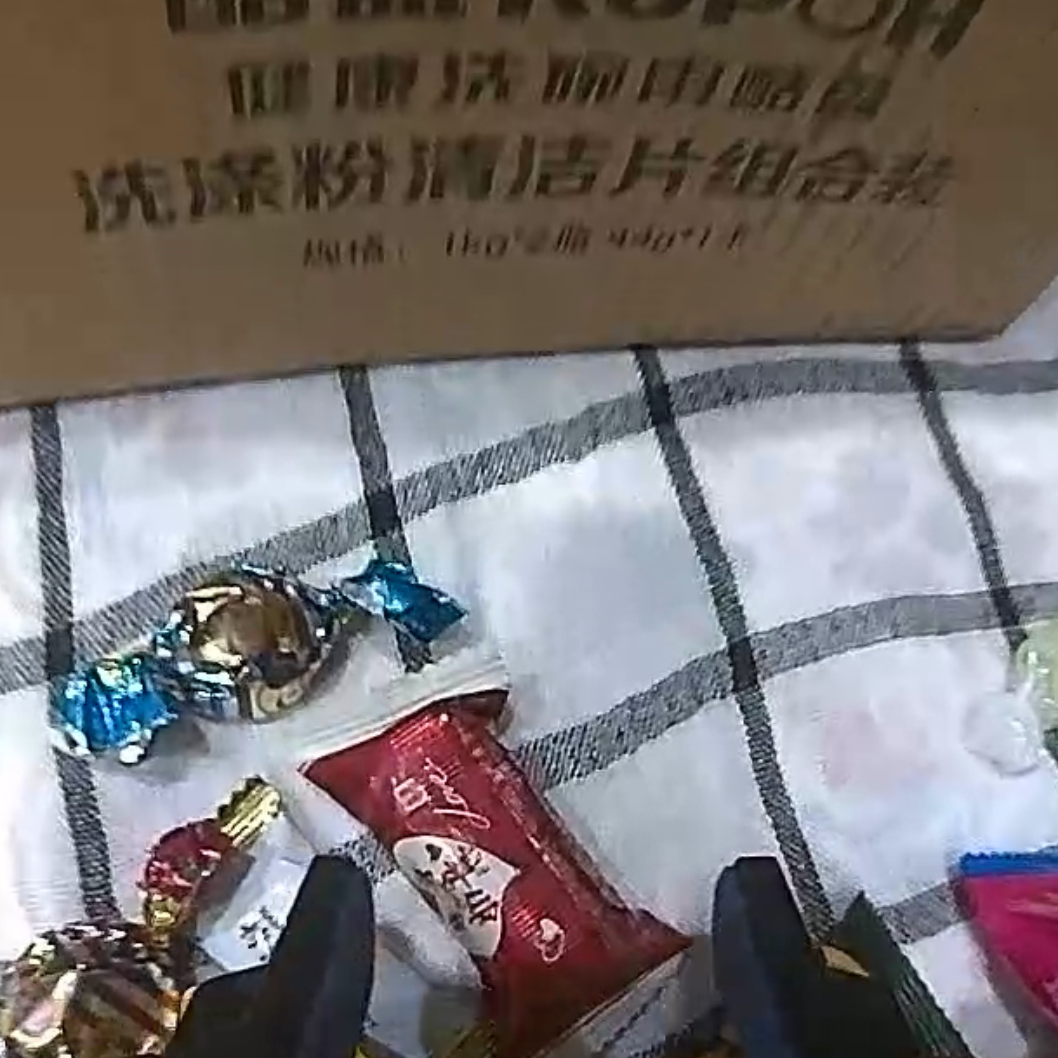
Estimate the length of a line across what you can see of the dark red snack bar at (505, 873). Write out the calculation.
Physical span ~ 5.1 cm
Edge pixels: (400, 718), (596, 1005)
Span in pixels = sqrt((596 - 400)**2 + (1005 - 718)**2) = 348 px
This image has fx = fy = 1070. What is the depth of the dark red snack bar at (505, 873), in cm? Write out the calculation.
Depth = focal length * physical span / span in pixels = 1070 * 5.1 / 348 = 15.7 cm
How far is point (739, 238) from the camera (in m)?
0.164
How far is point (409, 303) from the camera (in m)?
0.168
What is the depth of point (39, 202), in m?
0.123
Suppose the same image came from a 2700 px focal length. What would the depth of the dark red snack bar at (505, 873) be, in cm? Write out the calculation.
Depth = focal length * physical span / span in pixels = 2700 * 5.1 / 348 = 39.6 cm
